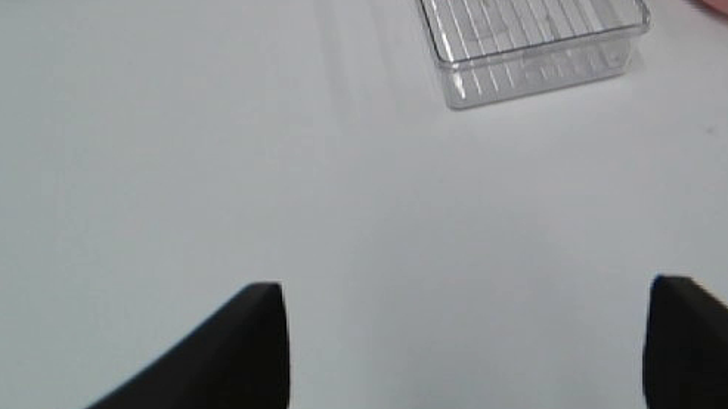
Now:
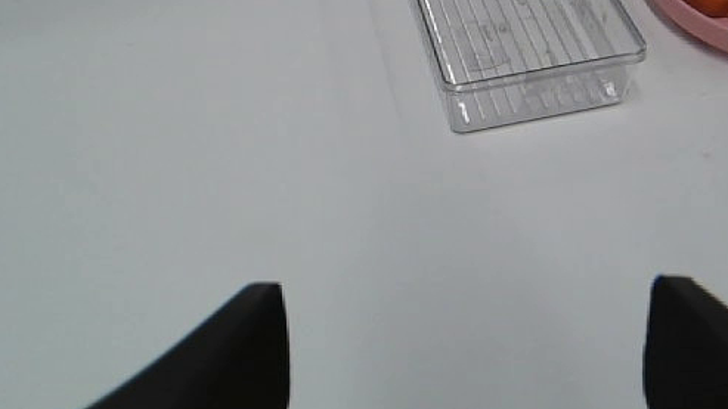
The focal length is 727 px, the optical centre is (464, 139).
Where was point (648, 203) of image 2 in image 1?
[651, 182]
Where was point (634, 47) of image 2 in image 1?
[637, 17]
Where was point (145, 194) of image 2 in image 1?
[134, 179]
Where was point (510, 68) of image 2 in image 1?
[508, 38]
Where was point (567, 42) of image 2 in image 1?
[568, 6]
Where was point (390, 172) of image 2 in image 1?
[385, 152]
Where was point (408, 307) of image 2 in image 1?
[406, 297]
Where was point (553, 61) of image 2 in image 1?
[552, 29]
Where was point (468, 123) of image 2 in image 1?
[465, 99]
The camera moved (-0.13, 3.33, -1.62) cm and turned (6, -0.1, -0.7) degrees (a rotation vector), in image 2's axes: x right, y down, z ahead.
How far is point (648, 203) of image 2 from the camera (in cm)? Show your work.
Match in image 1: (651, 182)
Lens distortion: small
With the camera's turn undone = (651, 182) rotated by (-6, 0.1, 0.7) degrees = (654, 262)
Disparity in y = 262 - 203 = 59 px
Pixels from centre = 262 - 139 = 123 px
Depth = (focal length * move down - pixels from centre * move ahead) / disparity = (727 * 3.33 - 123 * (-1.62)) / 59 = (2420.91 - (-199.26)) / 59 = 2620.17 / 59 = 44.4 cm
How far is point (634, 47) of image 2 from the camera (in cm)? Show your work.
Match in image 1: (637, 17)
Lens distortion: small
With the camera's turn undone = (637, 17) rotated by (-6, 0.1, 0.7) degrees = (637, 96)
Disparity in y = 96 - 47 = 49 px
Pixels from centre = 96 - 139 = -43 px
Depth = (focal length * move down - pixels from centre * move ahead) / disparity = (727 * 3.33 - (-43) * (-1.62)) / 49 = (2420.91 - 69.66) / 49 = 2351.25 / 49 = 48.0 cm
